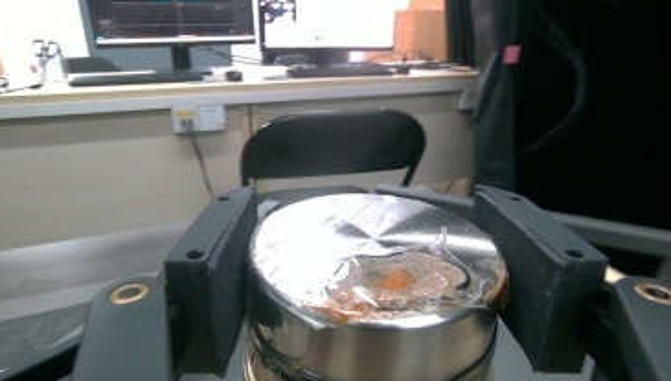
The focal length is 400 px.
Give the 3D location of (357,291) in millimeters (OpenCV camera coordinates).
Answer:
(4, 19, 74)

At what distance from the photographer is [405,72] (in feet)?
5.698

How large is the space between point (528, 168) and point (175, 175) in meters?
1.314

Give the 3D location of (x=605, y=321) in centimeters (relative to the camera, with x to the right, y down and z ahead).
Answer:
(4.5, 2.2, 6.7)

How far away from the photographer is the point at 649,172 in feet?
4.016

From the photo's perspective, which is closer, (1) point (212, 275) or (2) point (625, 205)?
(1) point (212, 275)

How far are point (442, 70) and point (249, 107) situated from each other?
2.972ft

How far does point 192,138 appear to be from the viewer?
141.0cm

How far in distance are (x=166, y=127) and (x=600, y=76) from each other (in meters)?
1.446

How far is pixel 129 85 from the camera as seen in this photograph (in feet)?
4.462

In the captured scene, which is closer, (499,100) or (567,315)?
(567,315)

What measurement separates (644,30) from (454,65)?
838mm

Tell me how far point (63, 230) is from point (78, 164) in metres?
0.250

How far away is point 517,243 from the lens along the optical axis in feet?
0.273

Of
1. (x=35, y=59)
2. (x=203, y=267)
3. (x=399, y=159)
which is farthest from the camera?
(x=35, y=59)

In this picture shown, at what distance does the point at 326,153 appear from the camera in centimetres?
96.6

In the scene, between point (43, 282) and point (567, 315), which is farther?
point (43, 282)

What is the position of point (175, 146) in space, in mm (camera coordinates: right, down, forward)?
(-566, -156, 1398)

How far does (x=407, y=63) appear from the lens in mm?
1876

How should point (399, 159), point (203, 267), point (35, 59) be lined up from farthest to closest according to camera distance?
point (35, 59), point (399, 159), point (203, 267)

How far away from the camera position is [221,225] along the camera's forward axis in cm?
8.2

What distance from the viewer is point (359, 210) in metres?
0.106

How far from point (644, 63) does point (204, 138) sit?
141.1 cm
